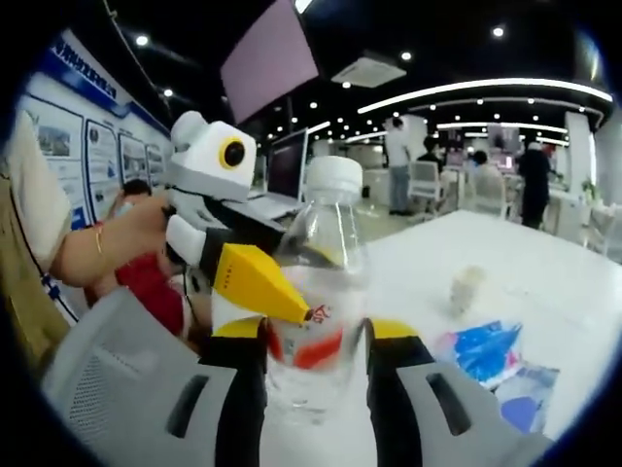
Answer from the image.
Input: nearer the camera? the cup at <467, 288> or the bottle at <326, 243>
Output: the bottle
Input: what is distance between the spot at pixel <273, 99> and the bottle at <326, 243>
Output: 67.2 centimetres
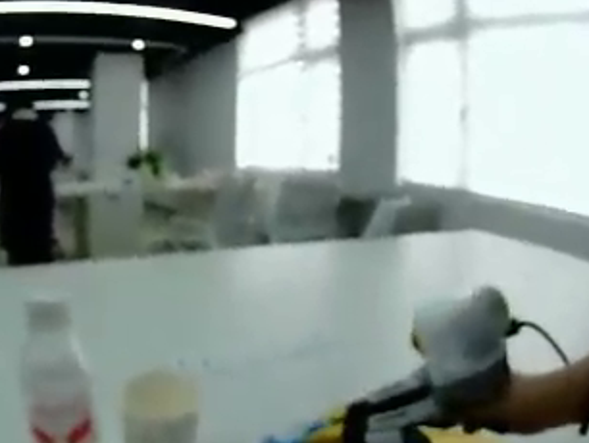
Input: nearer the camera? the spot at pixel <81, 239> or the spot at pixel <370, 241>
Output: the spot at pixel <370, 241>
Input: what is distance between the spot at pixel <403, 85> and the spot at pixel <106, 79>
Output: 413.0 centimetres
